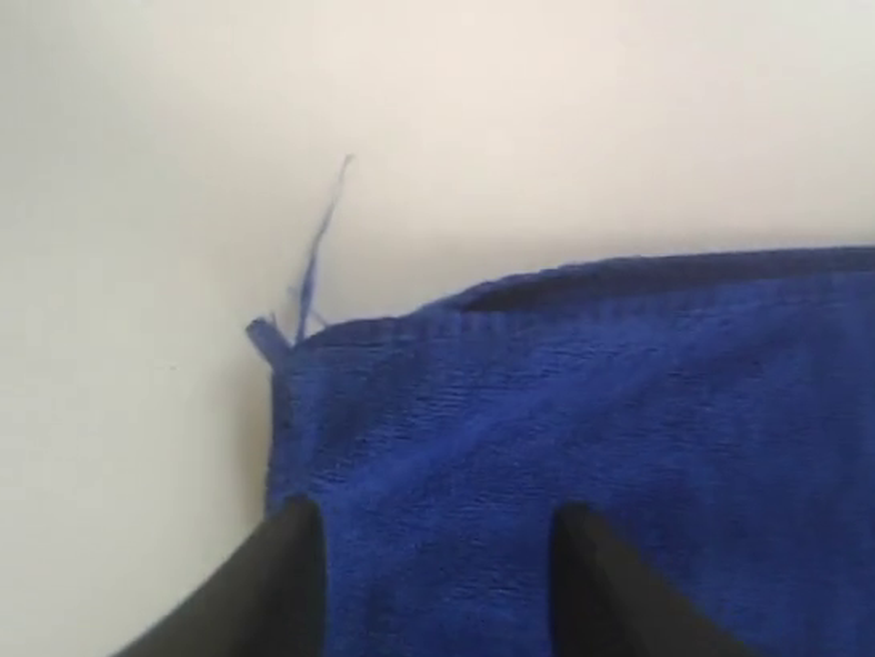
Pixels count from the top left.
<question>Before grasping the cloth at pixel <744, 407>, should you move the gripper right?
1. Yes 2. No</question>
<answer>1</answer>
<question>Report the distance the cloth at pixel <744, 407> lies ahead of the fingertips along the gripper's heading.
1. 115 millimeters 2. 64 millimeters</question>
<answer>2</answer>
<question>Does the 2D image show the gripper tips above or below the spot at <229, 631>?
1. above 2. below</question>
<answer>1</answer>
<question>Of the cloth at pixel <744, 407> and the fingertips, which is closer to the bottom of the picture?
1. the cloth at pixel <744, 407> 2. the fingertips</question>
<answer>2</answer>
